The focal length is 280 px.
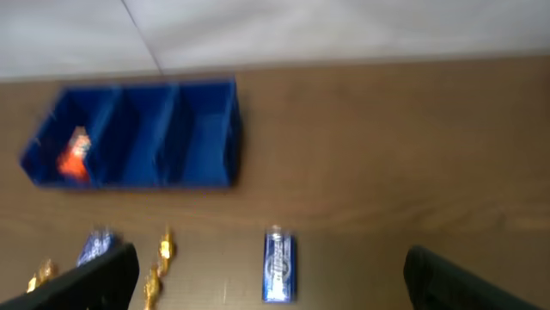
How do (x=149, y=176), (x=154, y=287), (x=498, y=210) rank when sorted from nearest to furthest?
(x=154, y=287)
(x=498, y=210)
(x=149, y=176)

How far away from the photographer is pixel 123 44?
1.748ft

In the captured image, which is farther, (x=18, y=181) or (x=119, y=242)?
(x=18, y=181)

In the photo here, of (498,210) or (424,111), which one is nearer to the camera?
(498,210)

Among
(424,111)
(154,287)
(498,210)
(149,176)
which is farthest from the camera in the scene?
(424,111)

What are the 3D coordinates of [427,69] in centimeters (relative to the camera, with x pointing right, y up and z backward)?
(29.6, 17.0, -53.7)

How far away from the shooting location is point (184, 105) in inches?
17.93

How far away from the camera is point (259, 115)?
50.7 cm

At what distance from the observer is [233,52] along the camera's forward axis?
0.537 meters

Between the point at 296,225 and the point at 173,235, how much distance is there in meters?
0.174

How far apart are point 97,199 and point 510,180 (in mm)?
618

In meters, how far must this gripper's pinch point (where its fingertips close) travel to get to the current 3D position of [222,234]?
0.311

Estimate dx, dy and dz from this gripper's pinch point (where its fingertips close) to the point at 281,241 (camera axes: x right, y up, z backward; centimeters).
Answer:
(1.0, -7.5, -25.4)

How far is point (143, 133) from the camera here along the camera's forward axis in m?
0.499

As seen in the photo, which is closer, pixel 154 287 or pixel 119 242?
pixel 154 287

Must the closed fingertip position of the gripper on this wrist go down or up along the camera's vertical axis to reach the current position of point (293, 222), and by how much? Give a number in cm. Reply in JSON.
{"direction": "down", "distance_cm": 6.0}

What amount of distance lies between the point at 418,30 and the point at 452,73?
0.368ft

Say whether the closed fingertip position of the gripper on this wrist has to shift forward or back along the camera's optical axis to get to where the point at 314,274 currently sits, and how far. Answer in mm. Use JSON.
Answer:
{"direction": "forward", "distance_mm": 253}

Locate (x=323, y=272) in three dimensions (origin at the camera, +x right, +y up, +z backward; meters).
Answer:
(0.063, -0.144, -0.353)

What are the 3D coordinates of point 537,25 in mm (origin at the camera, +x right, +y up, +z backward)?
(454, 227, -483)

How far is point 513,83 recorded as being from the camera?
50.1cm

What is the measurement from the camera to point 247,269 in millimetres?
363

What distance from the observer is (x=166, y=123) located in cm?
40.1

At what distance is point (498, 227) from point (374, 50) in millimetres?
349

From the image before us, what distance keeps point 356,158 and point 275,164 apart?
0.127 metres

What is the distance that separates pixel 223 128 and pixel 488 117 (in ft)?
1.425

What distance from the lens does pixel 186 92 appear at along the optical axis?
45.7 centimetres
